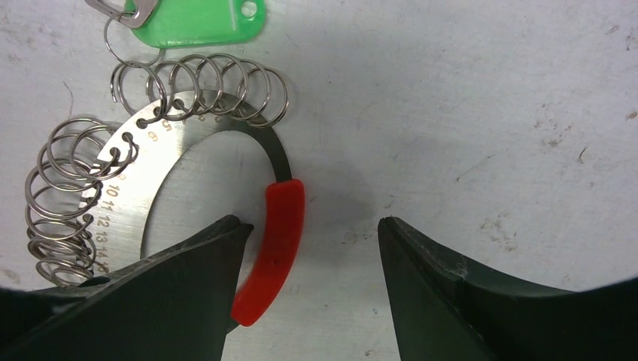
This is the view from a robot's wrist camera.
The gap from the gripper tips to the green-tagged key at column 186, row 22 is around 3.6 inches.
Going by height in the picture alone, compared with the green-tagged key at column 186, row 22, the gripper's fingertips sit lower.
